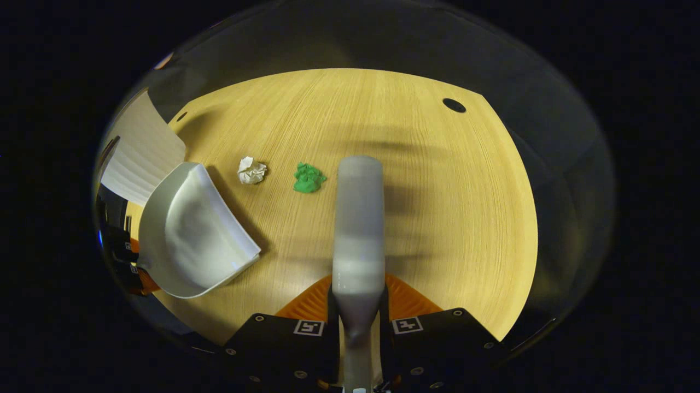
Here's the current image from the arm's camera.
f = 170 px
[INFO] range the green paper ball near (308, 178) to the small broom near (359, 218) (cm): 10
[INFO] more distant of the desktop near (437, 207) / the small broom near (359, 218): desktop
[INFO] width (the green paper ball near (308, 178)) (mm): 34
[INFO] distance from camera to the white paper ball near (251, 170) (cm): 19
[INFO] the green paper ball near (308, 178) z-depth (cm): 19
